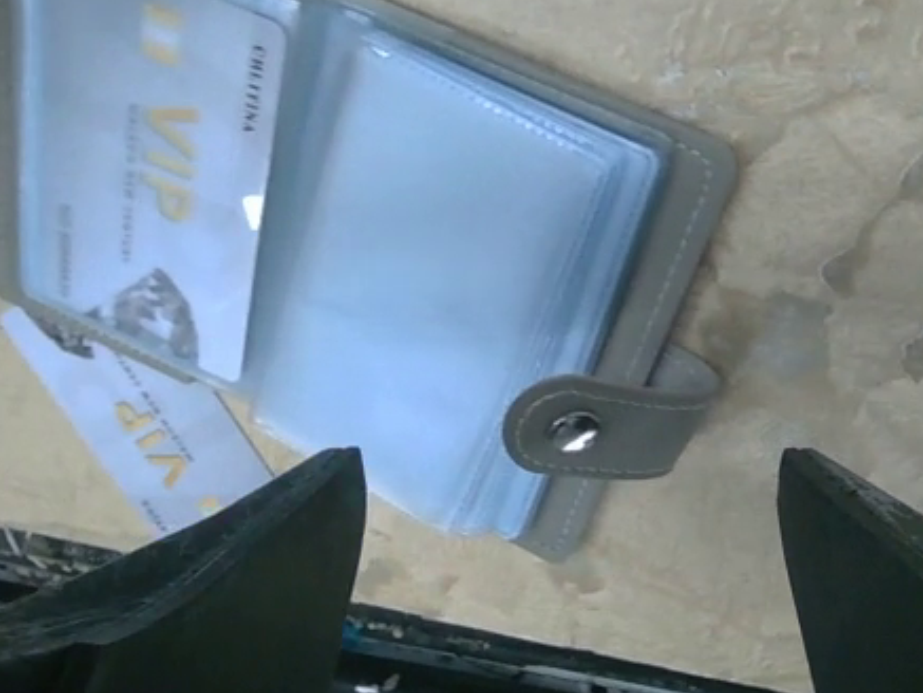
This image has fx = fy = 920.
Can you tell me the distance from the gripper's fingers to the grey card holder at (360, 220) (meters)?
0.069 m away.

